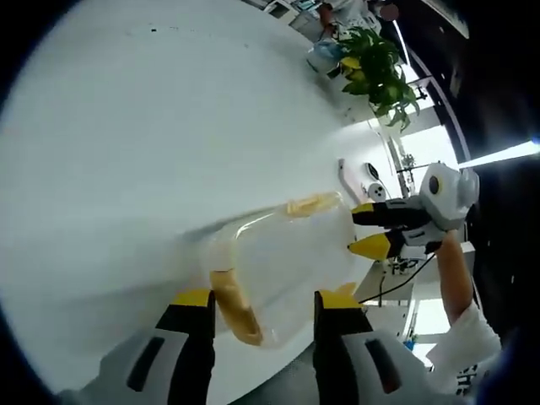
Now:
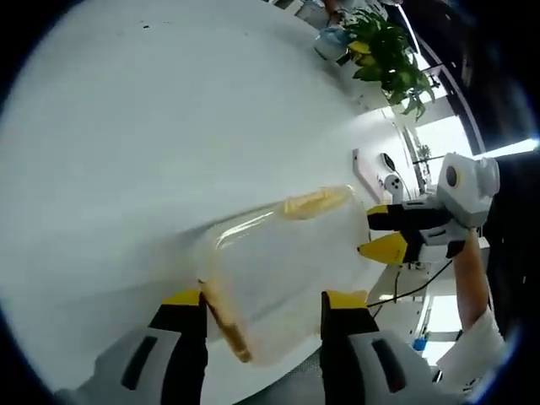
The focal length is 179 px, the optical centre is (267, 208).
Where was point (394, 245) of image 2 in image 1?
[379, 244]
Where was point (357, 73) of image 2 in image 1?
[346, 87]
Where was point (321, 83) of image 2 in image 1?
[311, 95]
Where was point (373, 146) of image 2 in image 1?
[358, 156]
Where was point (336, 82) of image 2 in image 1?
[325, 94]
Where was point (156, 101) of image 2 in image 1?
[163, 105]
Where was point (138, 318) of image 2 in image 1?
[143, 318]
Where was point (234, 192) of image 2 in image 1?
[235, 197]
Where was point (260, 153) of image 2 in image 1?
[257, 161]
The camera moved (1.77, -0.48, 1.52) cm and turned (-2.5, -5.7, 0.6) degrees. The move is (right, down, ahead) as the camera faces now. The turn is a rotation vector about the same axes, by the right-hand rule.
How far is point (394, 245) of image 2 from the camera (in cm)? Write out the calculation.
Same point in image 1: (379, 244)
Lens distortion: too large to triangulate
Depth ≈ 13.1 cm
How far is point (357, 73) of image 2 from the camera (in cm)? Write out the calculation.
Same point in image 1: (346, 87)
Lens distortion: too large to triangulate
Depth ≈ 34.7 cm
